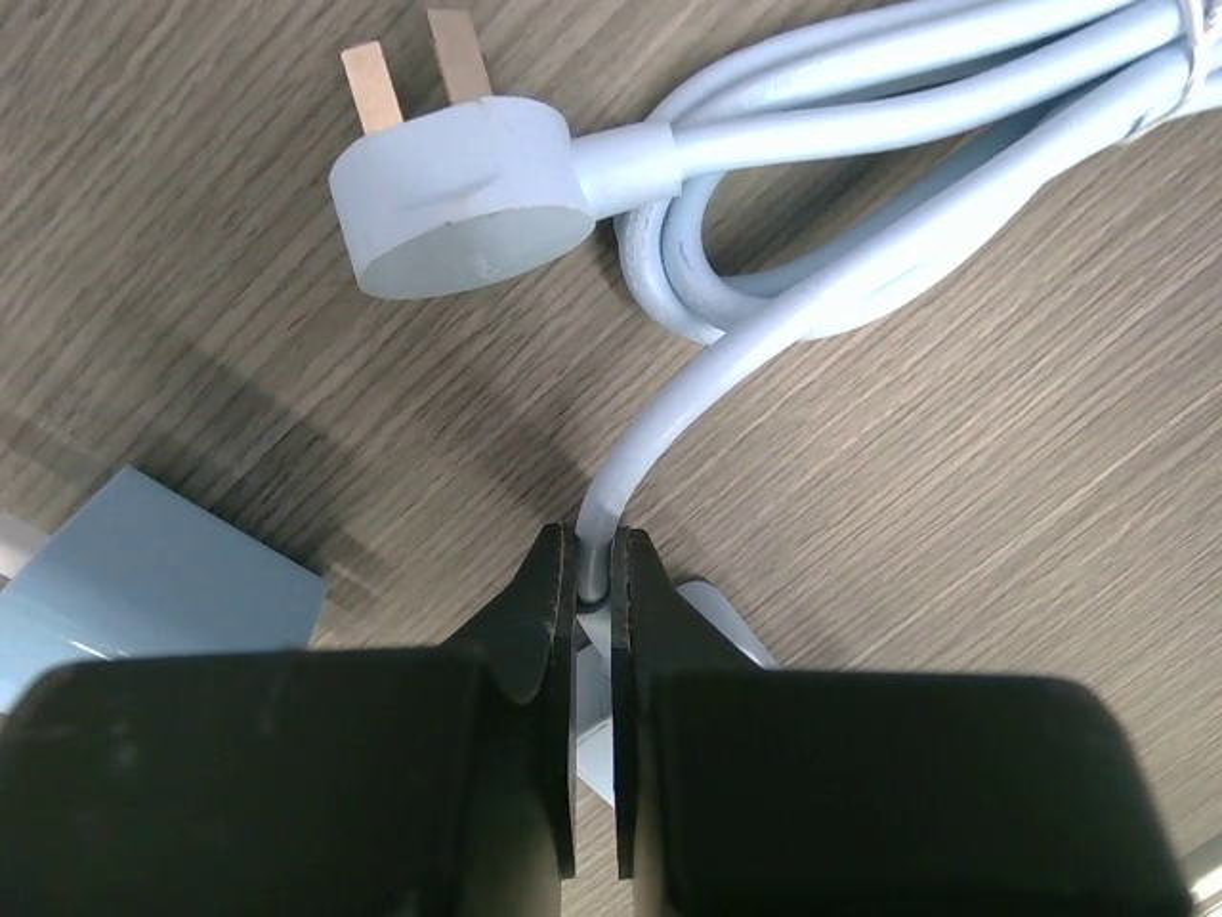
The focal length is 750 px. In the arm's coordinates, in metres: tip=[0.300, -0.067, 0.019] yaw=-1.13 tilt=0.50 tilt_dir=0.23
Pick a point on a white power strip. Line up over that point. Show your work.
White power strip: pixel (464, 195)
Spot straight below the gripper: (599, 548)
Gap right in the image ≈ -0.020 m
Gap up in the image ≈ 0.067 m
Image right, in the arm's axes = (cos(yaw), sin(yaw)) = (cos(-1.13), sin(-1.13)) = (0.427, -0.904)
Image up, in the arm's axes = (-sin(yaw), cos(yaw)) = (0.904, 0.427)
Move = gap right * image right + gap up * image up = -0.020 * (0.427, -0.904) + 0.067 * (0.904, 0.427) = (0.052, 0.047) m
Goal = tip + move = (0.300, -0.067) + (0.052, 0.047) = (0.352, -0.020) m
Length of the move = sqrt(0.052^2 + 0.047^2) = 0.070 m
Lined up already (within 0.02 m)? 0.070 >= 0.02, so no
